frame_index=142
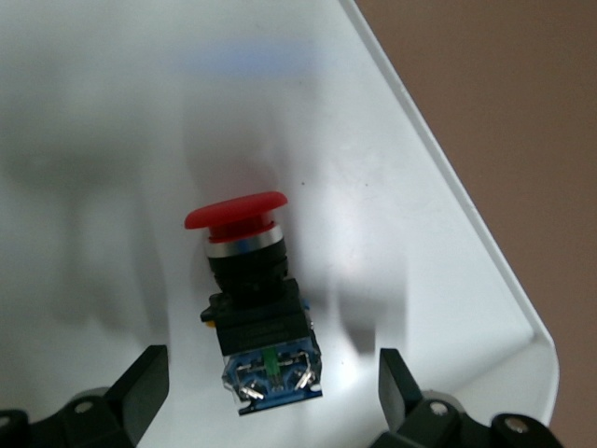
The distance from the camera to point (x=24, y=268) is 155 millimetres.
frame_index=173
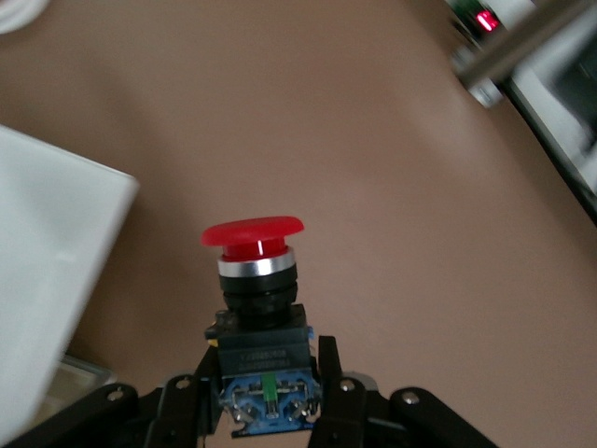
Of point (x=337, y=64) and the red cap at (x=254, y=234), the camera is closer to the red cap at (x=254, y=234).
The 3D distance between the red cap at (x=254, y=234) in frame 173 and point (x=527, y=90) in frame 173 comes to 450 millimetres.
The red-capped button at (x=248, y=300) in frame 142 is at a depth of 138 millimetres.
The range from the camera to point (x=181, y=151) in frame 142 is 155 millimetres.
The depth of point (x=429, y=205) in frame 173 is 463 millimetres.
